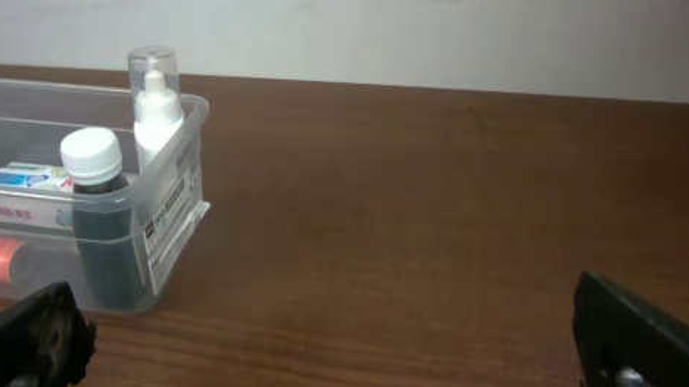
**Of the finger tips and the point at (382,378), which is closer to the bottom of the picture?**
The point at (382,378).

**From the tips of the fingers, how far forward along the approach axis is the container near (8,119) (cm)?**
Roughly 28.8 cm.

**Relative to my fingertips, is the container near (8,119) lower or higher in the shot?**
Higher.

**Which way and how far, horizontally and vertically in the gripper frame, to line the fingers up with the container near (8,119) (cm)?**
Left by 24.9 cm, down by 8.2 cm.

